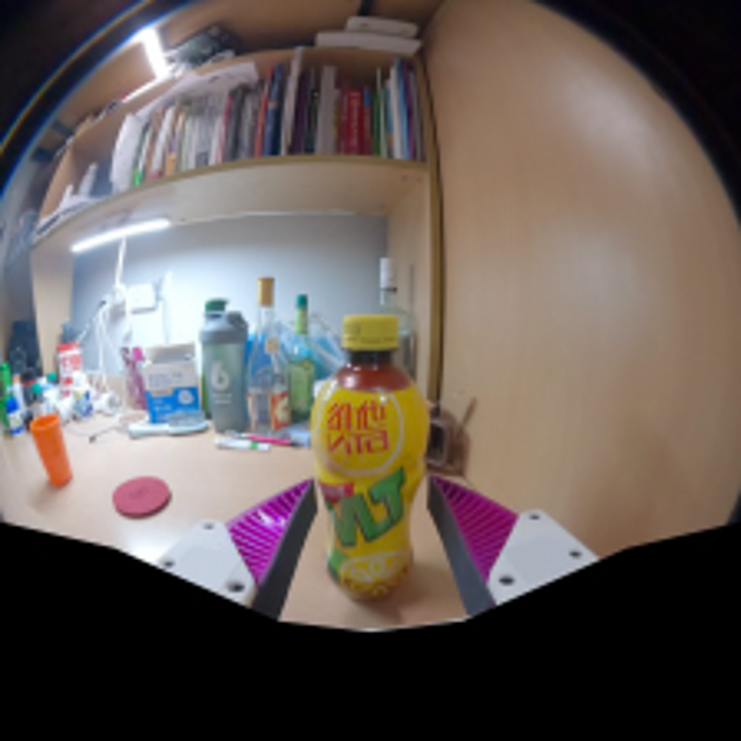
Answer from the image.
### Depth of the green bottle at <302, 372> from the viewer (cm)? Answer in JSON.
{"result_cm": 52.2}

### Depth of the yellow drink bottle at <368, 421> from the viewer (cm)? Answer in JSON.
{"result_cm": 13.7}

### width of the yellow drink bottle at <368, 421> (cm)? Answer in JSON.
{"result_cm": 5.7}

